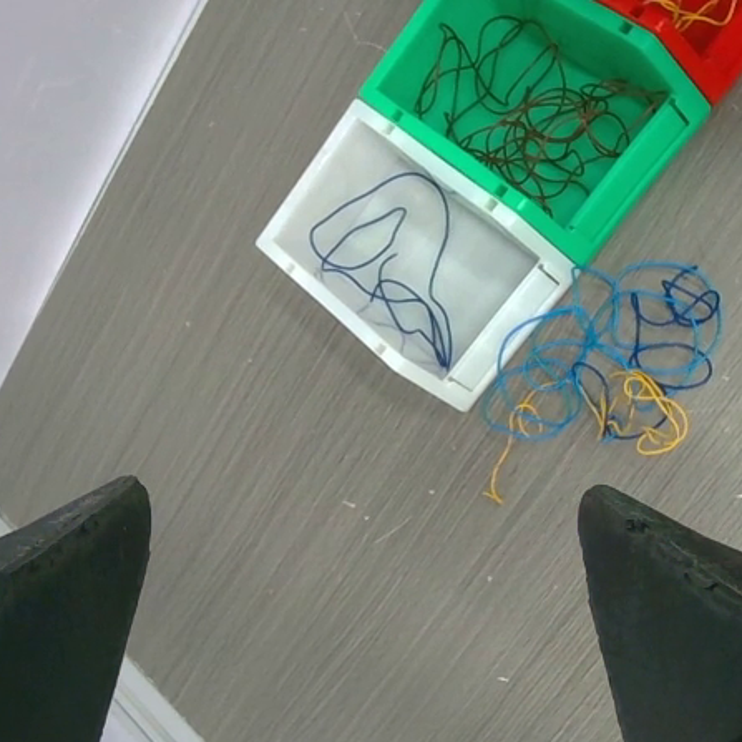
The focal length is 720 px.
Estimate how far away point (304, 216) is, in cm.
49.9
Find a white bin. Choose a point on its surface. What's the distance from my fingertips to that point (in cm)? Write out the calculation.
Where the fingertips would meet: pixel (361, 489), depth ~ 14.9 cm
White bin: pixel (503, 274), depth ~ 50.8 cm
Forward = object depth - fingertip depth = 50.8 - 14.9 = 35.9 cm
Right of the fingertips ~ 9.5 cm
Down from the fingertips ~ -10.8 cm
Distance = sqrt(forward**2 + right**2 + down**2) = sqrt(35.9**2 + 9.5**2 + (-10.8)**2) = 38.7 cm
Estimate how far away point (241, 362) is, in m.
0.596
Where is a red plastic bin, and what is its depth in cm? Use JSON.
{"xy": [712, 50], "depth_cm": 41.5}
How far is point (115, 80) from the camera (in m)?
0.630
